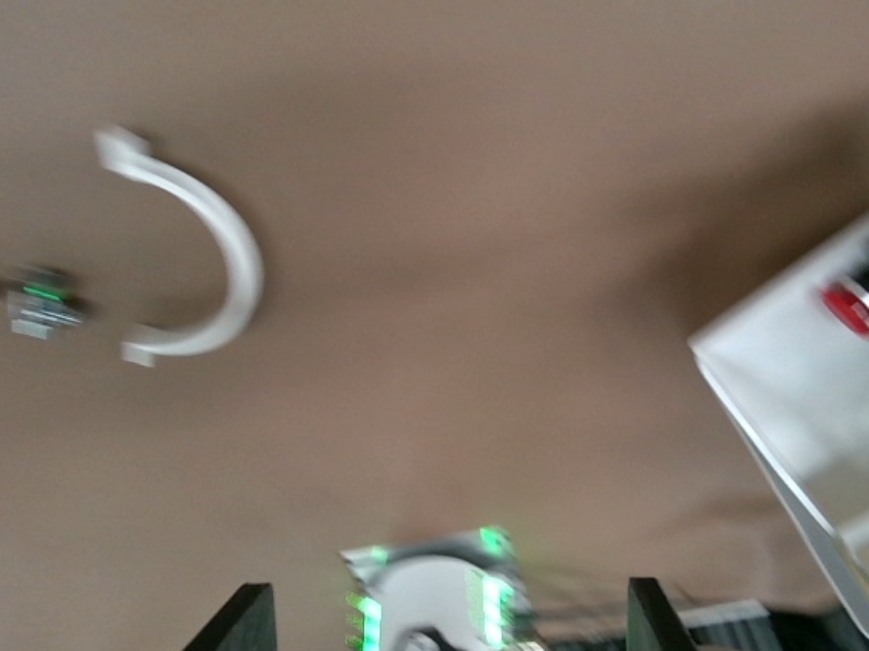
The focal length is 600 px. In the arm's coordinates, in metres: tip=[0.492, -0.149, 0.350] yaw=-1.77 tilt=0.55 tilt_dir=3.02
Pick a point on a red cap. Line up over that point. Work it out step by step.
Red cap: at (846, 307)
Spot straight below the gripper: (452, 168)
Offset right in the picture ~ 0.235 m
Offset up in the picture ~ -0.039 m
Picture right, in the arm's axes = (cos(yaw), sin(yaw)) = (cos(-1.77), sin(-1.77)) = (-0.198, -0.980)
Picture up, in the arm's axes = (-sin(yaw), cos(yaw)) = (0.980, -0.198)
Move = offset right * picture right + offset up * picture up = 0.235 * (-0.198, -0.980) + (-0.039) * (0.980, -0.198) = (-0.085, -0.223) m
Target = tip + move = (0.492, -0.149) + (-0.085, -0.223) = (0.407, -0.372) m
Length of the move = sqrt((-0.085)**2 + (-0.223)**2) = 0.239 m
Lined up already (within 0.02 m)? 0.239 >= 0.02, so no
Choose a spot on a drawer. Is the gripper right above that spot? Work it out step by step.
Drawer: at (858, 425)
Spot straight below the gripper: (452, 168)
Offset right in the picture ~ 0.280 m
Offset up in the picture ~ -0.139 m
Picture right, in the arm's axes = (cos(yaw), sin(yaw)) = (cos(-1.77), sin(-1.77)) = (-0.198, -0.980)
Picture up, in the arm's axes = (-sin(yaw), cos(yaw)) = (0.980, -0.198)
Move = offset right * picture right + offset up * picture up = 0.280 * (-0.198, -0.980) + (-0.139) * (0.980, -0.198) = (-0.192, -0.247) m
Target = tip + move = (0.492, -0.149) + (-0.192, -0.247) = (0.300, -0.396) m
Length of the move = sqrt((-0.192)**2 + (-0.247)**2) = 0.313 m
Lined up (within 0.02 m)? 0.313 >= 0.02, so no
